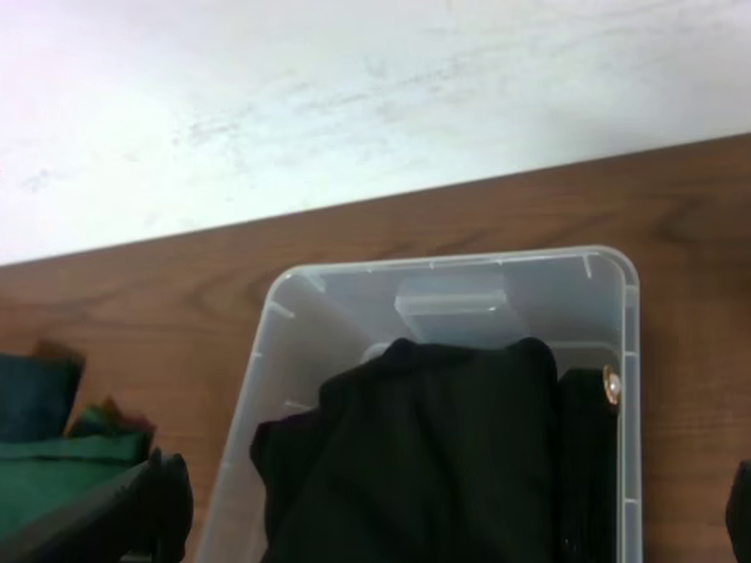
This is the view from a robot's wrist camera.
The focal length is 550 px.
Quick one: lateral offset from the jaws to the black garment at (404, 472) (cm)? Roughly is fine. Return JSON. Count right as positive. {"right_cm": -3}
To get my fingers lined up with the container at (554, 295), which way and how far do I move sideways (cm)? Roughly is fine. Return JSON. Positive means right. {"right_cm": 7}
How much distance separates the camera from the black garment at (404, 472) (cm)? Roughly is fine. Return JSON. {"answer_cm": 34}
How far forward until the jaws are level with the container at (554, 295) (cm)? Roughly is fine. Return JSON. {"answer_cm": 29}
